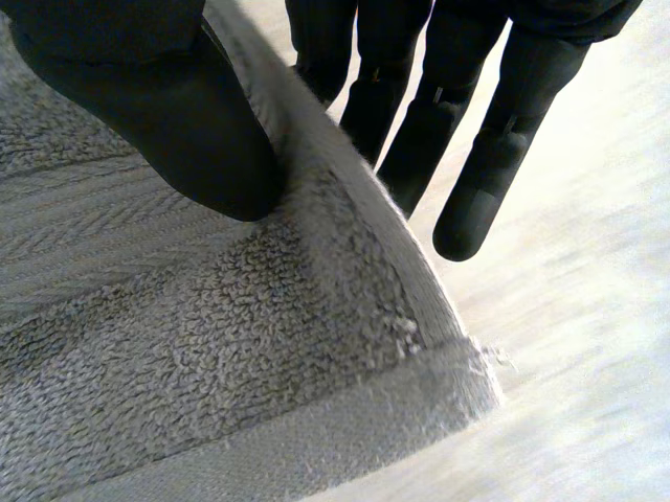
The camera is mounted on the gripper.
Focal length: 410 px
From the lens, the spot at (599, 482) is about 597 mm away.
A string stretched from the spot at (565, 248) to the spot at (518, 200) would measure 104 mm.
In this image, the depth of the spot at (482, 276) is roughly 583 mm.
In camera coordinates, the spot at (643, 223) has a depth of 644 mm.
